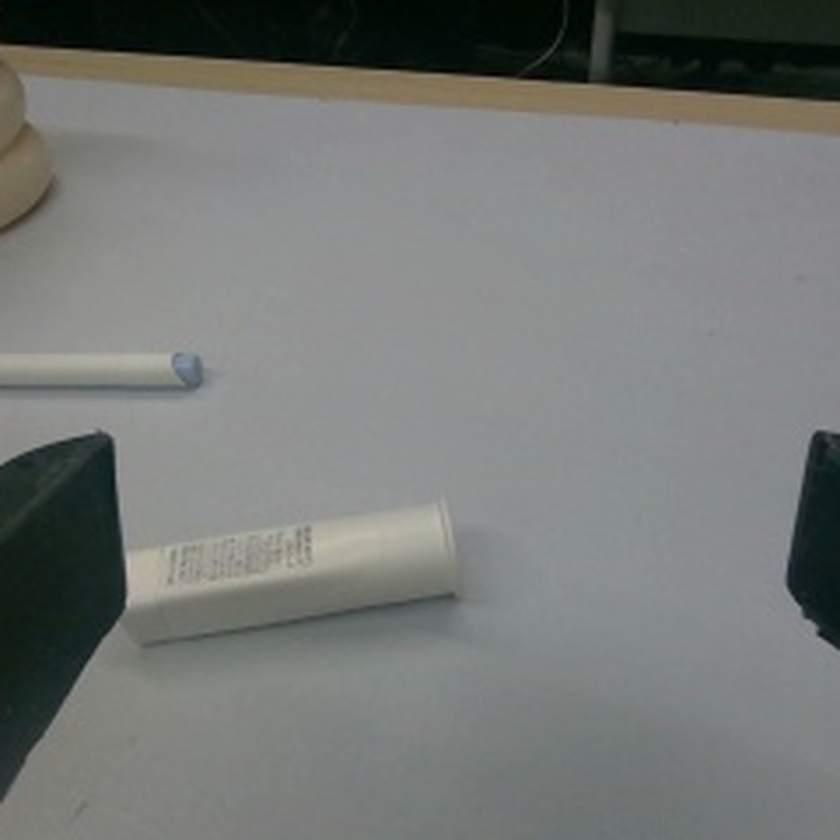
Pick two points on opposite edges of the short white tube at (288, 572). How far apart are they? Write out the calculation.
True size ≈ 2.4 cm
Edge pixels: (281, 526), (296, 620)
Size in pixels = √((296 - 281)² + (620 - 526)²) = 95 px
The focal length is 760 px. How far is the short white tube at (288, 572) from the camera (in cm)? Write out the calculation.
Depth = focal length × true size / size in pixels = 760 × 2.4 / 95 = 19.2 cm
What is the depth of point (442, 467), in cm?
23.8
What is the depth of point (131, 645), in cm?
20.4
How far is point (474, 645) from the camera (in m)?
0.195
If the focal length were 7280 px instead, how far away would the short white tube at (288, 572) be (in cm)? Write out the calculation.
Depth = focal length × true size / size in pixels = 7280 × 2.4 / 95 = 183.9 cm
